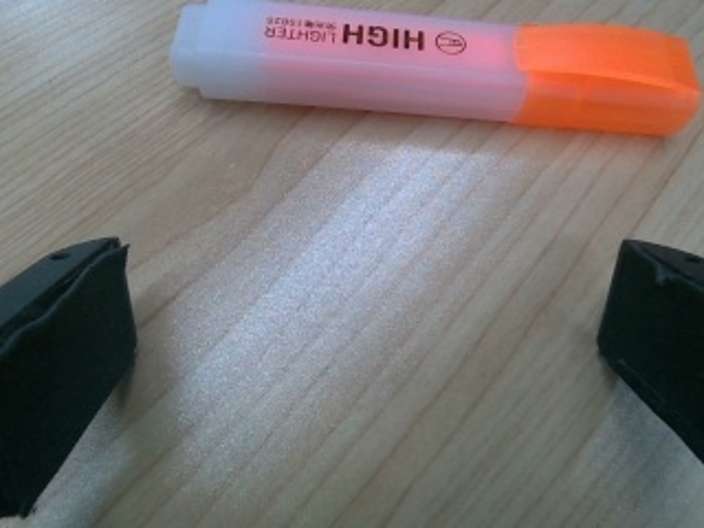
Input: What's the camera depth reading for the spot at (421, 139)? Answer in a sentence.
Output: In this image, the depth of the spot at (421, 139) is roughly 114 millimeters.
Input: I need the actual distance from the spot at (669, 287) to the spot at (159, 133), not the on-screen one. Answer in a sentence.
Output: The distance separating the spot at (669, 287) and the spot at (159, 133) is roughly 107 millimeters.
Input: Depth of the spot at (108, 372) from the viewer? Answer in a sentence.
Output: The spot at (108, 372) is at a depth of 75 millimeters.
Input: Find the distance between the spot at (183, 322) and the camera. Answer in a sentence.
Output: From the viewpoint of this photo, the spot at (183, 322) is 94 millimeters away.
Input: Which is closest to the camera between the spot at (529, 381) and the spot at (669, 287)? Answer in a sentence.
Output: In the comparison between the spot at (529, 381) and the spot at (669, 287), the closer to the camera is the spot at (669, 287).
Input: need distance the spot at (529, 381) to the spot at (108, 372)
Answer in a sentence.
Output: As the crow flies, the spot at (529, 381) to the spot at (108, 372) is 76 millimeters.
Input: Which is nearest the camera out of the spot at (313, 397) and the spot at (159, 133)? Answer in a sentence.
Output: Of the spot at (313, 397) and the spot at (159, 133), the lower depth value goes to the spot at (313, 397).
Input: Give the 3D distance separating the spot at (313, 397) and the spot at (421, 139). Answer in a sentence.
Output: The spot at (313, 397) and the spot at (421, 139) are 65 millimeters apart.
